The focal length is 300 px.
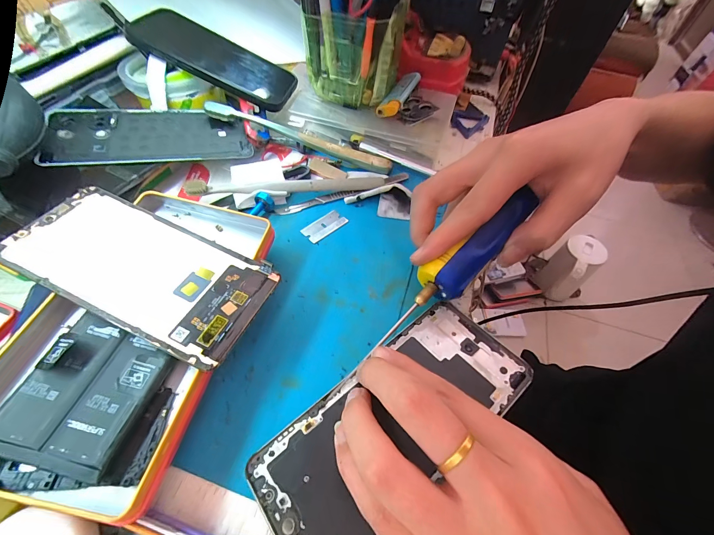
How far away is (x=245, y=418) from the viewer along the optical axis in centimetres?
17.5

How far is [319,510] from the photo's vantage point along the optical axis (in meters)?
0.14

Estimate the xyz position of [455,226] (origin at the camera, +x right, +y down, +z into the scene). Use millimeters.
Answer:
(62, -26, 192)

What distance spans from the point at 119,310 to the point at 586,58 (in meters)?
0.88

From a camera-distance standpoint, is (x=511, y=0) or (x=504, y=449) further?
(x=511, y=0)

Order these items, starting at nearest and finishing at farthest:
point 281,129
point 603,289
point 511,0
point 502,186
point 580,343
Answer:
point 502,186 < point 281,129 < point 511,0 < point 580,343 < point 603,289

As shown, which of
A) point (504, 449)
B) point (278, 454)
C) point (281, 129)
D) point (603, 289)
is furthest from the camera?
point (603, 289)

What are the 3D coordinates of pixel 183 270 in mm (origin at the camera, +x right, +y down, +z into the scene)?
(-108, 2, 189)

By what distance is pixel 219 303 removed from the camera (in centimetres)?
18.0

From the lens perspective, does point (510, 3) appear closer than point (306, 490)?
No

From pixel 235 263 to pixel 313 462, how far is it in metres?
0.12

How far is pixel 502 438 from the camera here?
138 millimetres

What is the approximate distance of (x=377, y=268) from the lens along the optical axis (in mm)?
240

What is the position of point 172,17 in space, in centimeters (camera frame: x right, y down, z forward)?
(-18.0, -24.4, 29.7)

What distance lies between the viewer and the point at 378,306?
8.71 inches

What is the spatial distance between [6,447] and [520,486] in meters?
0.22

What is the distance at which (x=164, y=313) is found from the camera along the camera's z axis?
0.17 m

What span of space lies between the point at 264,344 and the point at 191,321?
0.155ft

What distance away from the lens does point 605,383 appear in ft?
1.30

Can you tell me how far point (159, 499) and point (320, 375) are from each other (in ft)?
0.32

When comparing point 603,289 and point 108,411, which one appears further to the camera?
point 603,289

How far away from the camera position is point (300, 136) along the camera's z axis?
29.1 cm

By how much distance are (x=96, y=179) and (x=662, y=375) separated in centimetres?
62.6
